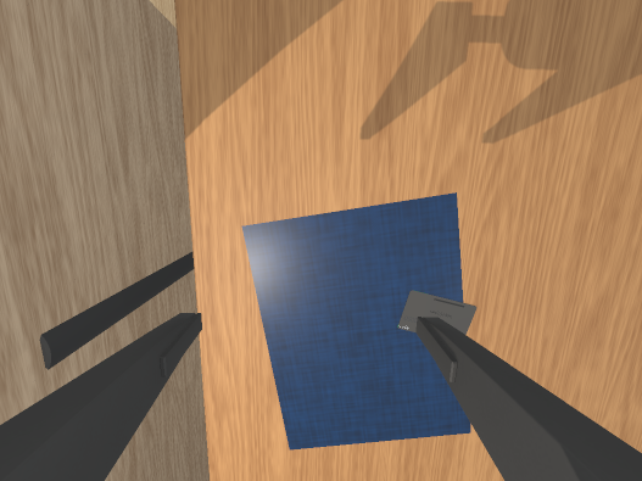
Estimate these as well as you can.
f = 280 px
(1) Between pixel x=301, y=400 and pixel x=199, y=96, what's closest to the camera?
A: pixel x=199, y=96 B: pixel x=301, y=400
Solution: A
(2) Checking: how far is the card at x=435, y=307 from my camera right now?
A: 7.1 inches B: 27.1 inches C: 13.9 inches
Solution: C
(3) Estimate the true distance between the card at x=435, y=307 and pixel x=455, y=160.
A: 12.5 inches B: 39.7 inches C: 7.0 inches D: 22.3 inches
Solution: C
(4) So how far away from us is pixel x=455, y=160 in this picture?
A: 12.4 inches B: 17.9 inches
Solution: A
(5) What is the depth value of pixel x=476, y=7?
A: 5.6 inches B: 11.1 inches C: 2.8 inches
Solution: B
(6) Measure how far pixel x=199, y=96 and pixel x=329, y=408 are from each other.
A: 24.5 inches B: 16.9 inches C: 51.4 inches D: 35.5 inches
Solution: B
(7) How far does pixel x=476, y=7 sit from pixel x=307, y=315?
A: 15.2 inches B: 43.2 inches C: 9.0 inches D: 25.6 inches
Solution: A
